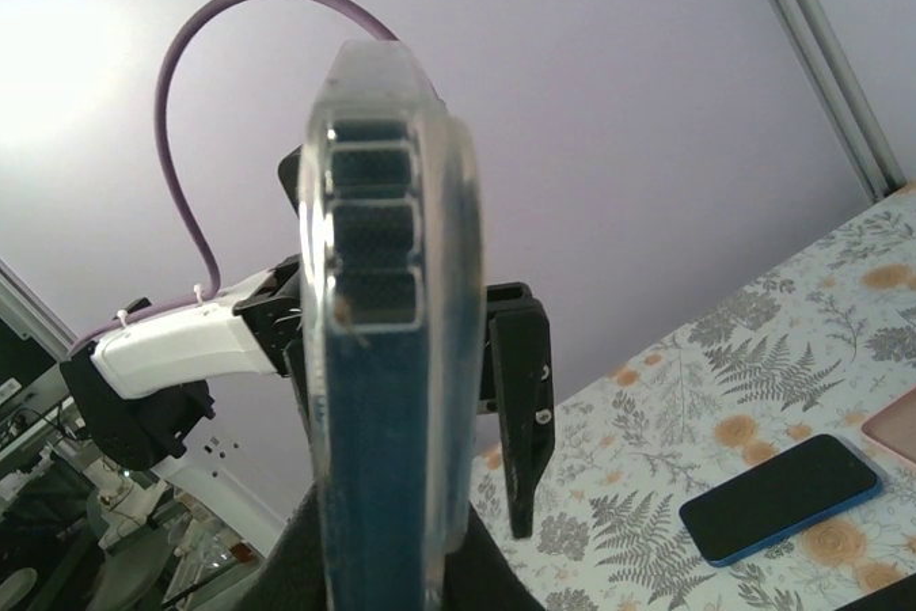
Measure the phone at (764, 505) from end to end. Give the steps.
True size ≈ 14.7 cm
Edge pixels: (694, 541), (859, 458)
Size in pixels = √((859 - 694)² + (541 - 458)²) = 185 px
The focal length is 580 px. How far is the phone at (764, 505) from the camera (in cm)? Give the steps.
Depth = focal length × true size / size in pixels = 580 × 14.7 / 185 = 46.1 cm
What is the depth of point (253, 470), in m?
0.55
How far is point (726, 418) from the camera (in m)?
0.60
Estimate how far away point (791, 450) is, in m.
0.52
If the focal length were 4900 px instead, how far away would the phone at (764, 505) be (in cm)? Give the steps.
Depth = focal length × true size / size in pixels = 4900 × 14.7 / 185 = 389.4 cm
